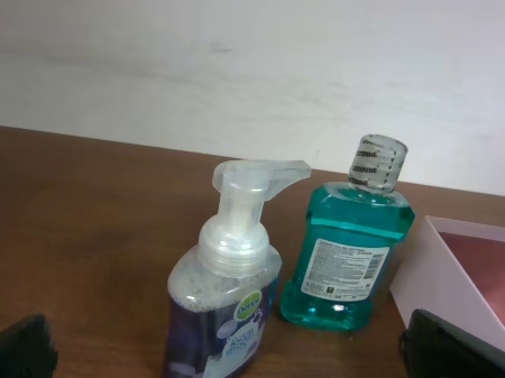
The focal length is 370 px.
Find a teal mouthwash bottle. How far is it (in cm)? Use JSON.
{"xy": [359, 214], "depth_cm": 25.6}
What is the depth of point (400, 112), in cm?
57.3
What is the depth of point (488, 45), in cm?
52.1
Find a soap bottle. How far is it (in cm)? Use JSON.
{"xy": [225, 274], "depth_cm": 20.4}
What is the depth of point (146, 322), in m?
0.305
